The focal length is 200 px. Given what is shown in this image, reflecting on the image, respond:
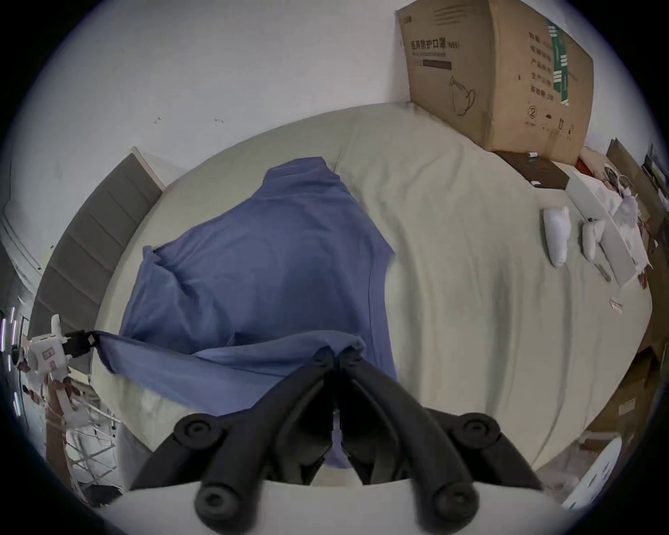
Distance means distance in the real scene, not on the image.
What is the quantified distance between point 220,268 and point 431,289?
0.31 m

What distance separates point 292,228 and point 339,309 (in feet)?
0.49

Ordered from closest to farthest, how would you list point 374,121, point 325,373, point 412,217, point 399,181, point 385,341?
point 325,373
point 385,341
point 412,217
point 399,181
point 374,121

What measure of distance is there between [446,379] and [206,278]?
0.36 meters

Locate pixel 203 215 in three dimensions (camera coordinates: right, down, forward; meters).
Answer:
(-0.342, -0.136, 0.435)

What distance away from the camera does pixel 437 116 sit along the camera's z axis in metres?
0.51

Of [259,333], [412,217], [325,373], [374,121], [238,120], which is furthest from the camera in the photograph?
[238,120]

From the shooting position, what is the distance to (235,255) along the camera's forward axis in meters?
0.30

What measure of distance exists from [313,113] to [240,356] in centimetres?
98.5

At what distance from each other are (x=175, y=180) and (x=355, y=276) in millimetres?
1306

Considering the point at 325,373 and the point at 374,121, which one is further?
the point at 374,121

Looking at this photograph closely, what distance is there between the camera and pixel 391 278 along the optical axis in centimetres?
22.4

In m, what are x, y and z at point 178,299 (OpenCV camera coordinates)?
(-0.261, 0.052, 0.263)

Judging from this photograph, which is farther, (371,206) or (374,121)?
(374,121)

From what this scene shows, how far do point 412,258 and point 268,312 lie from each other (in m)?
0.19

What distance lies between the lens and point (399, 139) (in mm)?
421

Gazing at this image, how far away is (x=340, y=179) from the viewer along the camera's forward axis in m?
0.36

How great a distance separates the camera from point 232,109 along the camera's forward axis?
26.03 inches

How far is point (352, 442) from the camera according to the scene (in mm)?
73

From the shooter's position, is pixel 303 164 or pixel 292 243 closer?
pixel 292 243

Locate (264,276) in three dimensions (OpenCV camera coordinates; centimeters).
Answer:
(-9.7, 1.2, 26.5)

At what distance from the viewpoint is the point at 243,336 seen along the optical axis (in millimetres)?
223

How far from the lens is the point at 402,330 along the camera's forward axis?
18.9 centimetres
